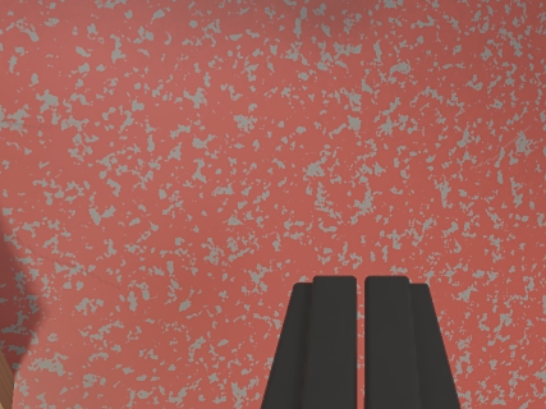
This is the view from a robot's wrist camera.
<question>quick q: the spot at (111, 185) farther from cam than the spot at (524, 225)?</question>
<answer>no</answer>
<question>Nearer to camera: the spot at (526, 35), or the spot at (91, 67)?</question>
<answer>The closer one is the spot at (91, 67).</answer>
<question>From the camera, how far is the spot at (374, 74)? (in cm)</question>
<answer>That's 22.7 centimeters.</answer>
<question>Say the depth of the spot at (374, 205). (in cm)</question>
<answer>Somewhere near 23.1 centimeters.</answer>
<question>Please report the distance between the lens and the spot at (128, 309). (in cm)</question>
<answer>About 21.5 centimeters.</answer>
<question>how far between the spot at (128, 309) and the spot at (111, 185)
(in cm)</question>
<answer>Best guess: 3.3 centimeters.</answer>
